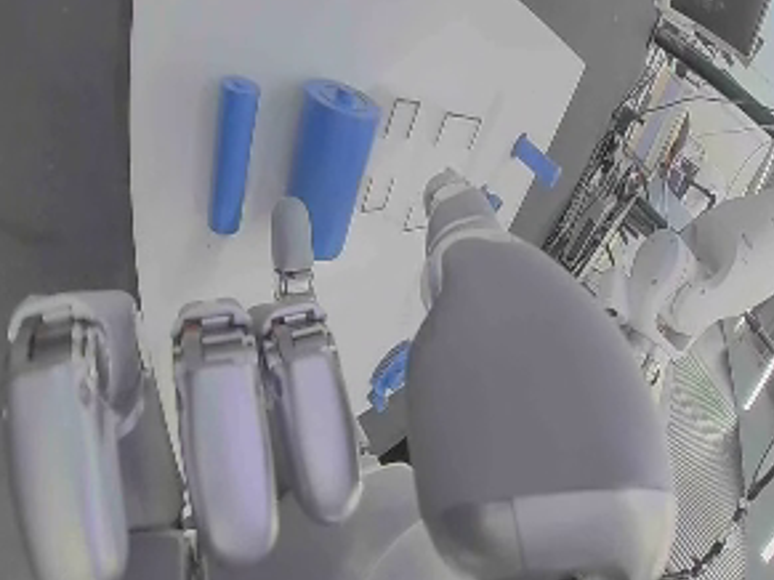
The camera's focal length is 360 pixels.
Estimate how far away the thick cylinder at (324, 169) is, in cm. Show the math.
True span ≈ 2.9 cm
Edges: (290, 165), (362, 175)
Span in the image = √((362 − 290)² + (175 − 165)²) = 73 px
Distance from the camera = focal length × true span / span in the image = 360 × 2.9 / 73 = 14.3 cm
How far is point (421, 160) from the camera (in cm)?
20.4
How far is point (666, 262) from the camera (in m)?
0.353
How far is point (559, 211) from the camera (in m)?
0.591
